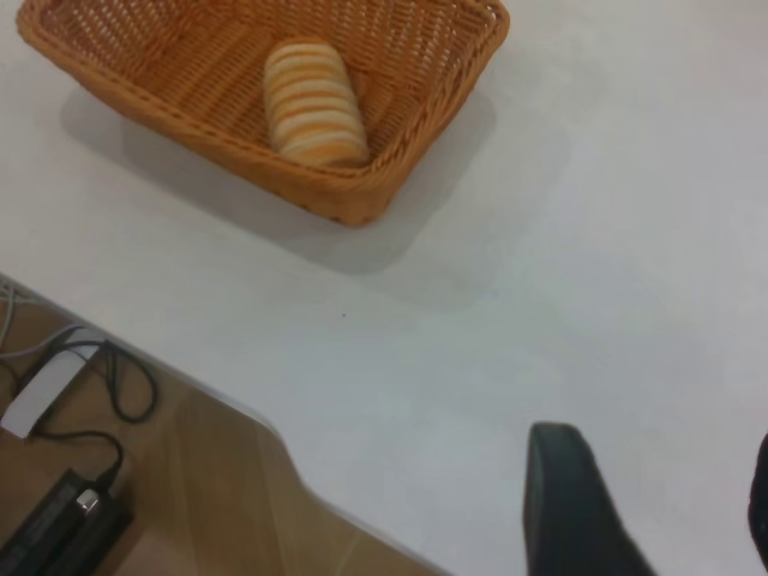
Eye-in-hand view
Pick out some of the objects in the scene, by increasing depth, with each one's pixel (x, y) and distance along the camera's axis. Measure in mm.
bread loaf: [312, 112], 481 mm
brown wicker basket: [189, 71], 576 mm
black power adapter: [73, 527], 1203 mm
white power strip: [19, 418], 1364 mm

